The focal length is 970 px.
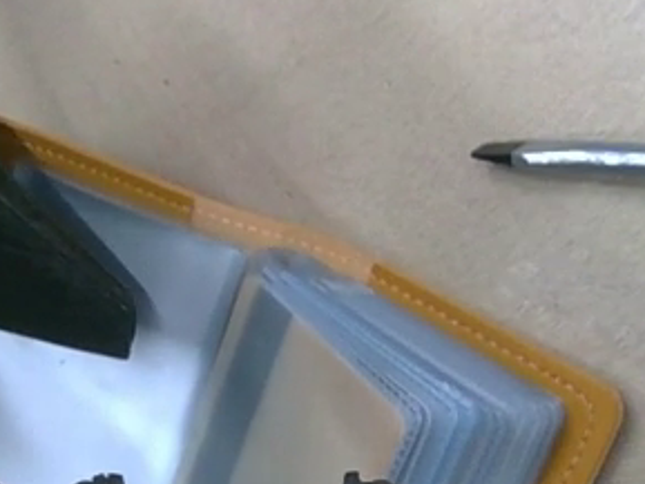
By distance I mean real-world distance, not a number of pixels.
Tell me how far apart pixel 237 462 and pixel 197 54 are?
0.325 ft

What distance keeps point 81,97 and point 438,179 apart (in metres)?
0.115

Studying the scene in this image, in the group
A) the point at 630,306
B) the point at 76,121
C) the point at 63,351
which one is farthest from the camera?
the point at 76,121

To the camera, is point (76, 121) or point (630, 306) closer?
point (630, 306)

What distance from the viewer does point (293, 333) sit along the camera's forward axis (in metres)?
0.188

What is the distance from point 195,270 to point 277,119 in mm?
39

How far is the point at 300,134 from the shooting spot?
21.7 centimetres

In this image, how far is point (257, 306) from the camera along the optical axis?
19.8 centimetres

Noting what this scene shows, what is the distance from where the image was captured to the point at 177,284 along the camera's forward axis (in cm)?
21.3

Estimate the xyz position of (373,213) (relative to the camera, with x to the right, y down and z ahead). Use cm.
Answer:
(1.0, -0.6, 20.4)

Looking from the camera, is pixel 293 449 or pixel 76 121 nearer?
pixel 293 449

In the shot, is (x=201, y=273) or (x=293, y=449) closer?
(x=293, y=449)

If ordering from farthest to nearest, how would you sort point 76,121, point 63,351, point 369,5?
1. point 76,121
2. point 63,351
3. point 369,5

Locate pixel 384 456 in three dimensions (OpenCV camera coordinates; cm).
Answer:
(1.0, 3.7, 16.7)

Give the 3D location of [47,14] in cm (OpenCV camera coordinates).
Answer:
(-7.8, -6.4, 27.2)

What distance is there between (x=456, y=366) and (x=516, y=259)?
0.078 ft

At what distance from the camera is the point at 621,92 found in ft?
0.566

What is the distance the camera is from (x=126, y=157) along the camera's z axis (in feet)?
0.826

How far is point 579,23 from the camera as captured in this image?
0.177m

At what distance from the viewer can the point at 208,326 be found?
8.27 inches

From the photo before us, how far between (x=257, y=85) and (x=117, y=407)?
0.081 meters

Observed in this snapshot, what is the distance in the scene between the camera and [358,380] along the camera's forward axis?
0.174 meters

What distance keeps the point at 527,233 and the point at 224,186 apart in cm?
7.8
